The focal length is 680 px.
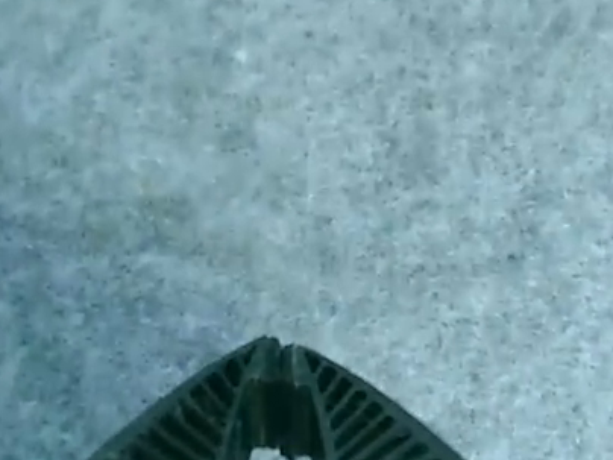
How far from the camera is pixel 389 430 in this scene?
98mm

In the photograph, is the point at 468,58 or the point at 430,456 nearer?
the point at 430,456

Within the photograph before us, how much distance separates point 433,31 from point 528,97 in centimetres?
2.7

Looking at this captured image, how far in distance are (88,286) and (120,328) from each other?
11 mm

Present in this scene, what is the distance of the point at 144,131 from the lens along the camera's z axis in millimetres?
146

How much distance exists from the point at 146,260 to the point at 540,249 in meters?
0.085

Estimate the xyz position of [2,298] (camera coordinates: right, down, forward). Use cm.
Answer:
(-6.0, 1.3, 13.8)

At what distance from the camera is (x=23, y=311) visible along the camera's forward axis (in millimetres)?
137

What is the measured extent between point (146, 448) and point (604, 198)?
0.375 feet

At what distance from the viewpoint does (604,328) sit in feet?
0.487

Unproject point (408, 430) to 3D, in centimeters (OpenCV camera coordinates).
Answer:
(1.5, 2.9, 9.7)

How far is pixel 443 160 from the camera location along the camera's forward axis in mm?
152

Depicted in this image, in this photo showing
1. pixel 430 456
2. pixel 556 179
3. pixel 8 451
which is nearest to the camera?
pixel 430 456

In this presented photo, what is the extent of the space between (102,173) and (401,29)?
7.3 centimetres

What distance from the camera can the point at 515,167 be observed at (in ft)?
0.503

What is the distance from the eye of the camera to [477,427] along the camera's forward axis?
5.60 inches

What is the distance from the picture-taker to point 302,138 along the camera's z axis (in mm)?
149

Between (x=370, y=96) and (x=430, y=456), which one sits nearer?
(x=430, y=456)

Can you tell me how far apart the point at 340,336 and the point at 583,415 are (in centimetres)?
5.5

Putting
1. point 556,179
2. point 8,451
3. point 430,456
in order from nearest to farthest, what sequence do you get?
1. point 430,456
2. point 8,451
3. point 556,179

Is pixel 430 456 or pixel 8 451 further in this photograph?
pixel 8 451

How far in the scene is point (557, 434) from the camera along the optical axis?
0.144 m

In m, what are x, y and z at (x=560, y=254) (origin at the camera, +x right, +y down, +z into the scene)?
(0.057, 0.005, 0.151)
